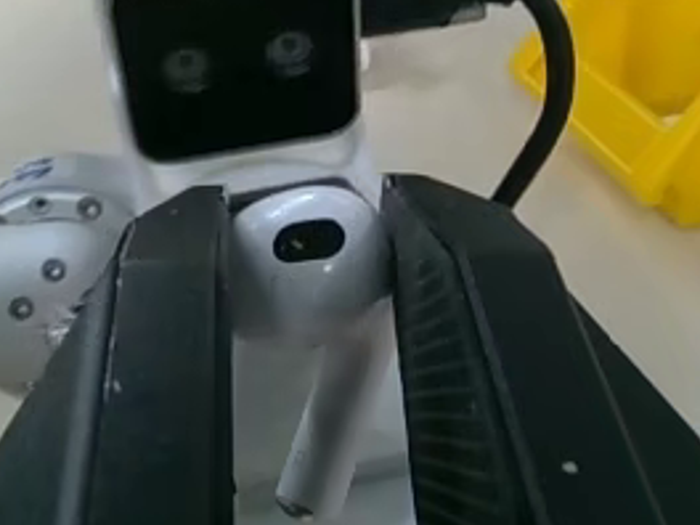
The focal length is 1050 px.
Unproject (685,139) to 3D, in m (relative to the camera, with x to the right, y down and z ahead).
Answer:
(0.112, -0.042, 0.358)

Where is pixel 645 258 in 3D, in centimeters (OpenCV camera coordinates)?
(10.2, -0.2, 37.5)

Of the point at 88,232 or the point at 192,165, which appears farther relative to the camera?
the point at 88,232

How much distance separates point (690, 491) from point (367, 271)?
0.042 meters

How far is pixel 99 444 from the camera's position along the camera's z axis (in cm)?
6.3

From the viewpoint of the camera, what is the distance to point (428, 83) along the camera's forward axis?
50.4 cm

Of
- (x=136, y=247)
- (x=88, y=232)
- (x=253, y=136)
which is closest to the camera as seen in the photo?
(x=136, y=247)

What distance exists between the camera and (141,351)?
0.227ft

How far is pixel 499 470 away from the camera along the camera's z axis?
66mm

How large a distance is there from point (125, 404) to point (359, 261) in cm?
4.1

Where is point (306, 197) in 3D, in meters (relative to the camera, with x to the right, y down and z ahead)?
(-0.004, -0.007, 0.103)

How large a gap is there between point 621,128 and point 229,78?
0.270 meters

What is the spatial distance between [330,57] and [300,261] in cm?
5.9

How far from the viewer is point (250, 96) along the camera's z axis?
0.153 meters

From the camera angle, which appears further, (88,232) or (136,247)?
(88,232)

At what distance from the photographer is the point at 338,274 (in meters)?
0.102

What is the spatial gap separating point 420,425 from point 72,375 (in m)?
0.028

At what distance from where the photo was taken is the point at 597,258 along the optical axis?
377 millimetres

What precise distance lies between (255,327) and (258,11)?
0.195ft

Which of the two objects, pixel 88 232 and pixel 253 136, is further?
pixel 88 232

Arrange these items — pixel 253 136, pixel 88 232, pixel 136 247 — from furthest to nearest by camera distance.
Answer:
pixel 88 232, pixel 253 136, pixel 136 247

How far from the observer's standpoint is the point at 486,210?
0.289ft

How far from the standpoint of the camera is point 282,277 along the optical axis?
3.98 inches
